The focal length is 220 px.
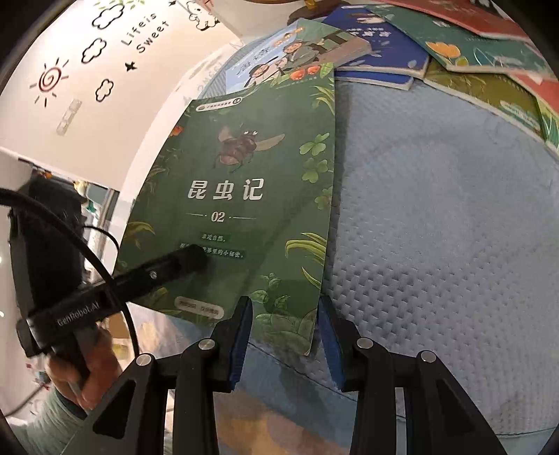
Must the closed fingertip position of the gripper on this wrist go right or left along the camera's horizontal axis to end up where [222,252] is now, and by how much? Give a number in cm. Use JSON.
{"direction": "left", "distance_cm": 4.3}

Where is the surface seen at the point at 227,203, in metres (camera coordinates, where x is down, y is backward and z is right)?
(-0.033, -0.155, -0.041)

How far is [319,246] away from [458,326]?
0.089 m

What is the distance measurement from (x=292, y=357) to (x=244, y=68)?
1.181 feet

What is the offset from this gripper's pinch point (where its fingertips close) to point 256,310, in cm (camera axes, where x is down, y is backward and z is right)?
(0.3, -0.3, -1.7)

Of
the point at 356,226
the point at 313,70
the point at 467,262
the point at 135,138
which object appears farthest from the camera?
the point at 135,138

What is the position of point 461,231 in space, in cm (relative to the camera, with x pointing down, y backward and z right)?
(-0.8, -8.1, 8.9)

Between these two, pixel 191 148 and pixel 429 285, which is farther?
pixel 191 148

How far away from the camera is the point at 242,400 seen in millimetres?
128

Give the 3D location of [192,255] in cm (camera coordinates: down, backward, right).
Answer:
(0.6, -14.5, -6.4)

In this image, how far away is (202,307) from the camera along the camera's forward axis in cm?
14.7

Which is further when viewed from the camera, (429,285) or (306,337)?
(306,337)

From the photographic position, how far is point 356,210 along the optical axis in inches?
4.50

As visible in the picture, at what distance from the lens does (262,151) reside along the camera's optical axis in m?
0.156

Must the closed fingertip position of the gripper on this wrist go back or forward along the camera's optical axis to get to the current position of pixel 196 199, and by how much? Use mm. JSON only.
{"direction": "forward", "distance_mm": 35}

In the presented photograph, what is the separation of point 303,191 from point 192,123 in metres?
0.155

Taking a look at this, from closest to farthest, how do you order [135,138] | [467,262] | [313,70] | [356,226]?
[467,262], [356,226], [313,70], [135,138]

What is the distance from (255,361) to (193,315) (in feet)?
0.190

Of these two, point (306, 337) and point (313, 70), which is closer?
point (306, 337)

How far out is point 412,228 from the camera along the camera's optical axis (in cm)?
9.6

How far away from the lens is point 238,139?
16.8 centimetres

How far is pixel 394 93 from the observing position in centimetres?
11.0

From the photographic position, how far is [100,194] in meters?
1.168

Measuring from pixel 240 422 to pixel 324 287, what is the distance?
127mm

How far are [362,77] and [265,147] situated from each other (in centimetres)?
10.3

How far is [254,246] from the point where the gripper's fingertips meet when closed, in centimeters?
4.3

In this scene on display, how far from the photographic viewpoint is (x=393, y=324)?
9.2 centimetres
